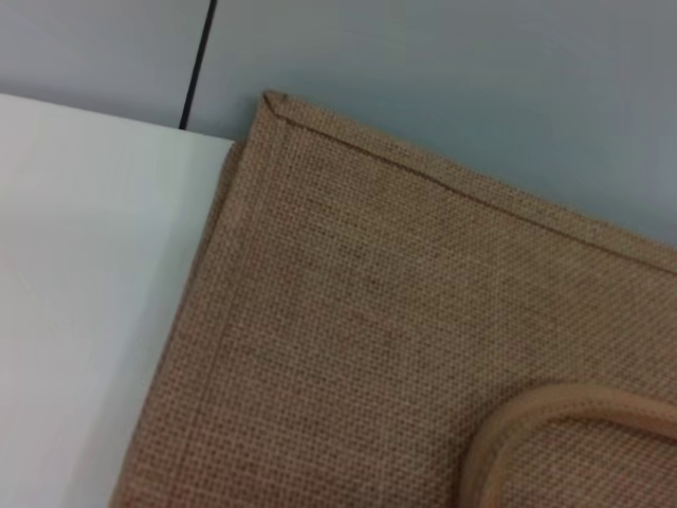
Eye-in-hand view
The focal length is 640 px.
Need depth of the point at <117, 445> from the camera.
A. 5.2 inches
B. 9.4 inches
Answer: B. 9.4 inches
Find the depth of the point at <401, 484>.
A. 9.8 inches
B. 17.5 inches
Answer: A. 9.8 inches
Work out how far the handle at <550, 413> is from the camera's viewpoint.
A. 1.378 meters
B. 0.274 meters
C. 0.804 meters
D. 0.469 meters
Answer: B. 0.274 meters
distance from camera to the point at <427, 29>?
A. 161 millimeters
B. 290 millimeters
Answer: B. 290 millimeters
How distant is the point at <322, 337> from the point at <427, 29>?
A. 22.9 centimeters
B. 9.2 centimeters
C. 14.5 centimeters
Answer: C. 14.5 centimeters
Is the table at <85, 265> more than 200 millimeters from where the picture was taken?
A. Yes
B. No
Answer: A. Yes
